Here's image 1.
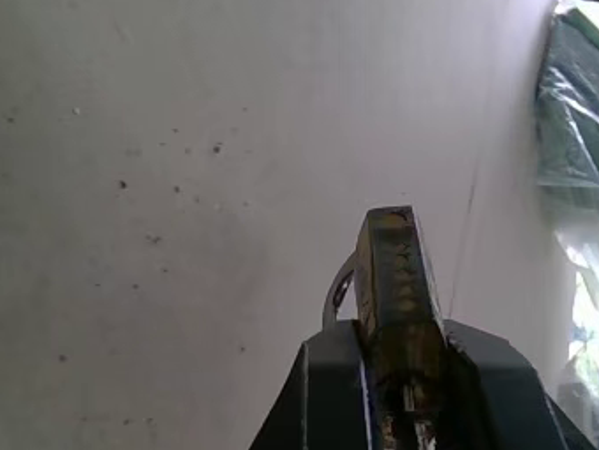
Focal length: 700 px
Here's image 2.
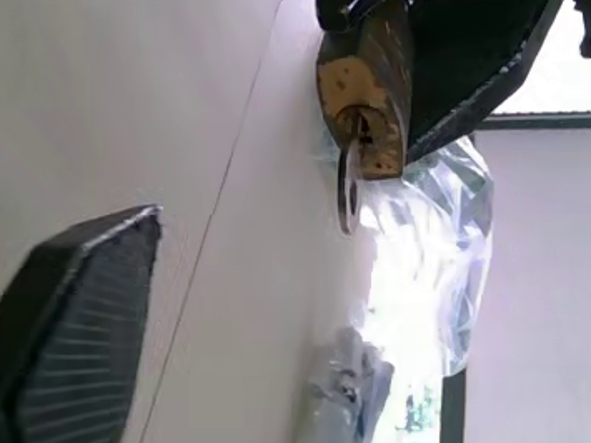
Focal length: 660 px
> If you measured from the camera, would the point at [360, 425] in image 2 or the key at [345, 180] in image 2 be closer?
key at [345, 180] in image 2
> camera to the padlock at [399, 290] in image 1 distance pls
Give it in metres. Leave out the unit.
0.091
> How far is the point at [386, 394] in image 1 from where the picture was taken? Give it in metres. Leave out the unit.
0.081
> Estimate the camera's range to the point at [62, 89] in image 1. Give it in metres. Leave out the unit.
0.109
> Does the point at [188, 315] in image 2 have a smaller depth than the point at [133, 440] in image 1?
Nope.
